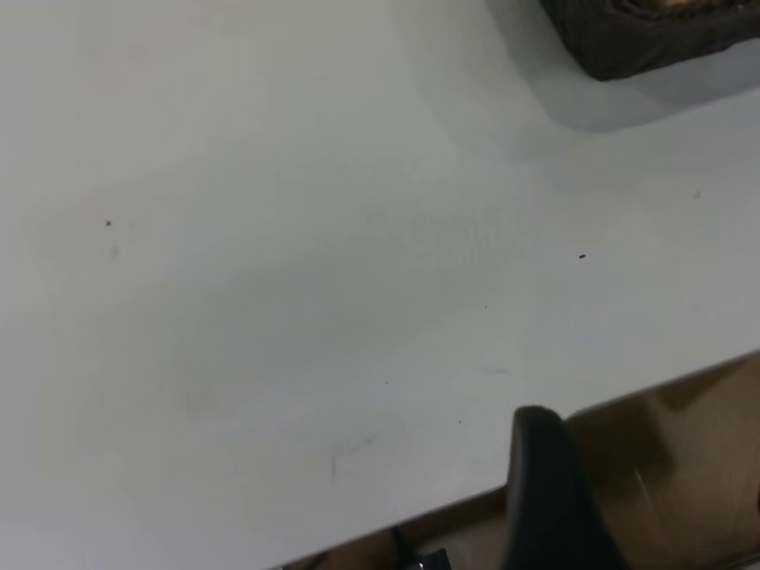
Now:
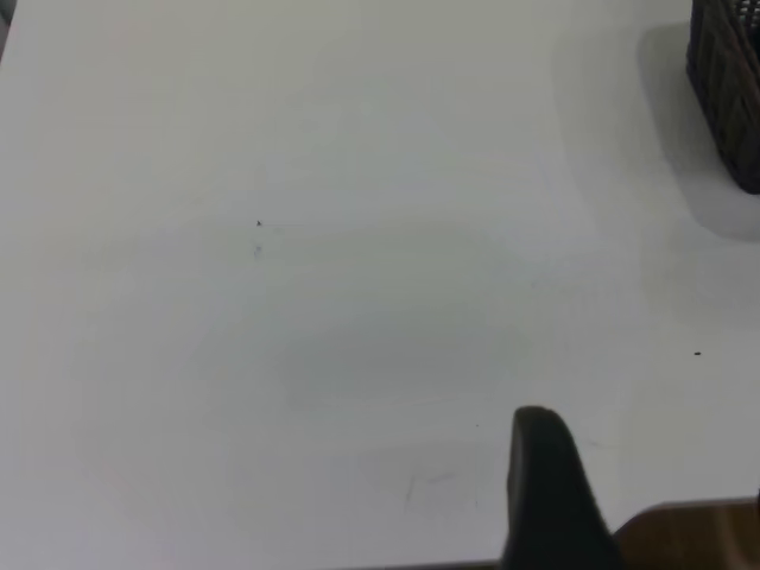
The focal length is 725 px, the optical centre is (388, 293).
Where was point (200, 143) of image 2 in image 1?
[19, 149]
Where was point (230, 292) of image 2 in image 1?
[96, 307]
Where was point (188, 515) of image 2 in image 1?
[111, 552]
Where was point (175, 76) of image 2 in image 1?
out of view
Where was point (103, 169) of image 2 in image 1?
out of view
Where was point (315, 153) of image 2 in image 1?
[150, 133]
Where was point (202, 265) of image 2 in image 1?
[57, 284]
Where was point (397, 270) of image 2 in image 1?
[269, 241]
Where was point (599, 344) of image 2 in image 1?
[487, 270]
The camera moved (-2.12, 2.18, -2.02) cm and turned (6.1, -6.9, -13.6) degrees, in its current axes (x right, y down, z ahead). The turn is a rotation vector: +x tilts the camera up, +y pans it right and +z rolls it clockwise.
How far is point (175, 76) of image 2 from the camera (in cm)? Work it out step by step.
In image 1: out of view, so can't triangulate
Depth by eye ≈ 57.0 cm
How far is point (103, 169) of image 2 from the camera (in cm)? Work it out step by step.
In image 1: out of view, so can't triangulate
Depth by eye ≈ 53.2 cm
